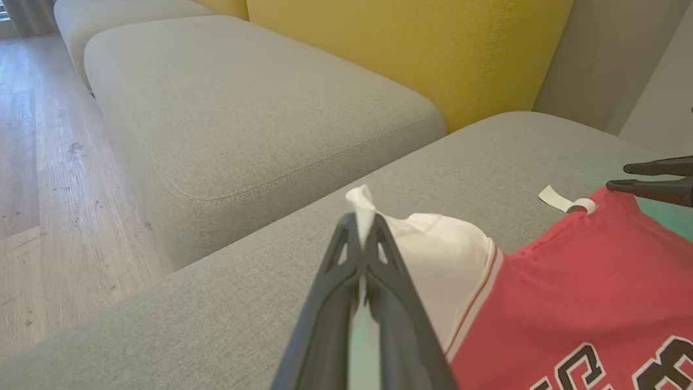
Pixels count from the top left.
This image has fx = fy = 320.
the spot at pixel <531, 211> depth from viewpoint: 34 centimetres
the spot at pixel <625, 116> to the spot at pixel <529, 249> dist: 86 centimetres
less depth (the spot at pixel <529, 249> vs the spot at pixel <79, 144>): The spot at pixel <529, 249>
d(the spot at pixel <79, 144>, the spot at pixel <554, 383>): 151 centimetres
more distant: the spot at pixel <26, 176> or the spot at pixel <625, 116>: The spot at pixel <26, 176>
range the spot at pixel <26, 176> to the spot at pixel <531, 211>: 141 centimetres
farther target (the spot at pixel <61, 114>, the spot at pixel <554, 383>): The spot at pixel <61, 114>
